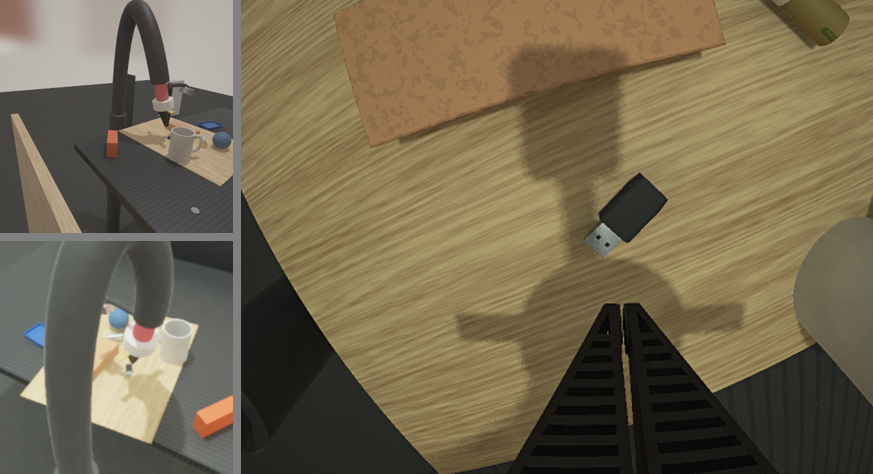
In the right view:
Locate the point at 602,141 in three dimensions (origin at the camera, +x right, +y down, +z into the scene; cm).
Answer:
(1.9, -4.0, 17.1)

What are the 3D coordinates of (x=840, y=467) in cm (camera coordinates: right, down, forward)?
(22.8, 19.9, 25.7)

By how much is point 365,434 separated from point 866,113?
1.604 metres

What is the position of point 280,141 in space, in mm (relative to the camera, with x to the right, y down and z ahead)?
(-137, -44, 173)

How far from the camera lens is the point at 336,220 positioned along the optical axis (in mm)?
187

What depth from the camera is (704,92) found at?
16.3 centimetres

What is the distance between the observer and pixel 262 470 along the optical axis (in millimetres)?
1466

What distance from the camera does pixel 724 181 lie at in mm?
176

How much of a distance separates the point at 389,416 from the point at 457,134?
0.175 m

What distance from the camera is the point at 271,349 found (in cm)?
25.3

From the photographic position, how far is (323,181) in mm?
180

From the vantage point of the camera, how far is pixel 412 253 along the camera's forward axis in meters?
0.191

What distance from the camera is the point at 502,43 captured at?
0.422ft

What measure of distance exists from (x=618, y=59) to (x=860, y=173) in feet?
0.468

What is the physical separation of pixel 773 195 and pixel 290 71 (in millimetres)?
236

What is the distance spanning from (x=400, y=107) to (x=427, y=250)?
0.245 ft

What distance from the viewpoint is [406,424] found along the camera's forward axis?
23.1cm
